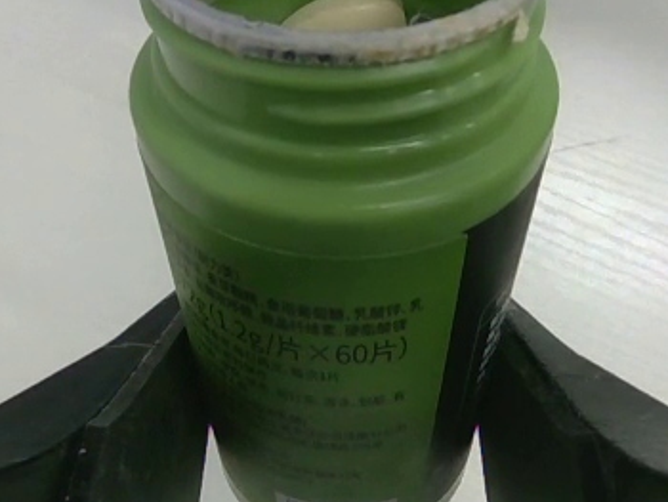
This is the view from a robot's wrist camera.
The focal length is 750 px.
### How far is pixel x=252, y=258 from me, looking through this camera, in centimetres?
7.8 centimetres

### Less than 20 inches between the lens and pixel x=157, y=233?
yes

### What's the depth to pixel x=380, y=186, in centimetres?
7.2 centimetres

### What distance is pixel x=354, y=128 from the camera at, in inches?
2.7 inches

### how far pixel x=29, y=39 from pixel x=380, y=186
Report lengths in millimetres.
315 millimetres

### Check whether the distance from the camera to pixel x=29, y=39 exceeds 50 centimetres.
no

